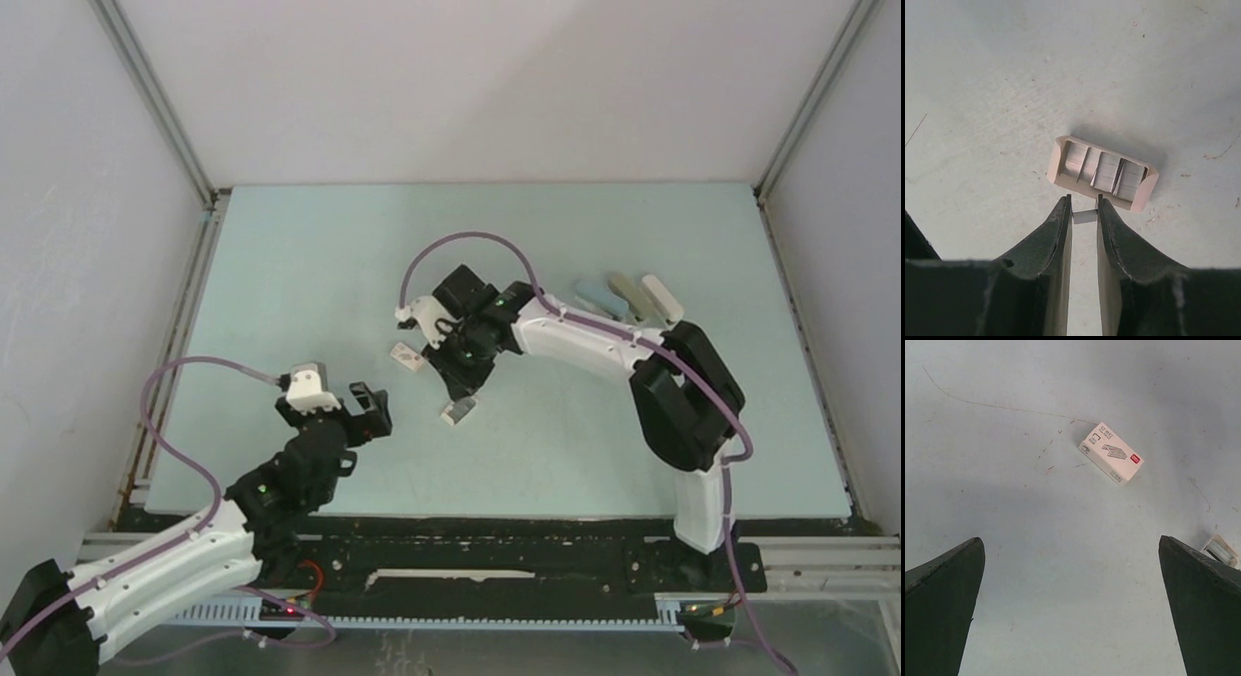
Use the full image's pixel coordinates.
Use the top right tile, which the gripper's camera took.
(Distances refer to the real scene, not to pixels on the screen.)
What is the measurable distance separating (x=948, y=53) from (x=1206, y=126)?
0.165m

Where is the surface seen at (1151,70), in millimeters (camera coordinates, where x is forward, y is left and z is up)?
(170, -44, 55)

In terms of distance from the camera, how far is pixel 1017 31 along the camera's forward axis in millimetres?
181

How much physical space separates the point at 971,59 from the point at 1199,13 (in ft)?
0.447

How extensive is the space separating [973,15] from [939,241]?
182 millimetres

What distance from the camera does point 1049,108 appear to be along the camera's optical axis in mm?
194

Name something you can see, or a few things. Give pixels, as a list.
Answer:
- staples [1085,217]

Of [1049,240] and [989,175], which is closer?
[1049,240]

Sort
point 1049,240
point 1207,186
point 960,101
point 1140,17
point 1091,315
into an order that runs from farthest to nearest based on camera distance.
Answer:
point 1091,315 → point 960,101 → point 1207,186 → point 1140,17 → point 1049,240

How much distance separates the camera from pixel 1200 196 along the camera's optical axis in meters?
0.191

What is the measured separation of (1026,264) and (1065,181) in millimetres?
129

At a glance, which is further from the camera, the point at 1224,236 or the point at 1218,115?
the point at 1224,236

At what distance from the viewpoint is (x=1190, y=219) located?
0.200 m

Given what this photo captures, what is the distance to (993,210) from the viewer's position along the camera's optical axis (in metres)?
0.238

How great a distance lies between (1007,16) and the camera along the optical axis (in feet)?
0.586

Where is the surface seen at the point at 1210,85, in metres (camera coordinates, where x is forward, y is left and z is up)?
(0.165, -0.076, 0.046)

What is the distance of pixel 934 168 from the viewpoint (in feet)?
0.775

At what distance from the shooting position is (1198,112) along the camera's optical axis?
172mm
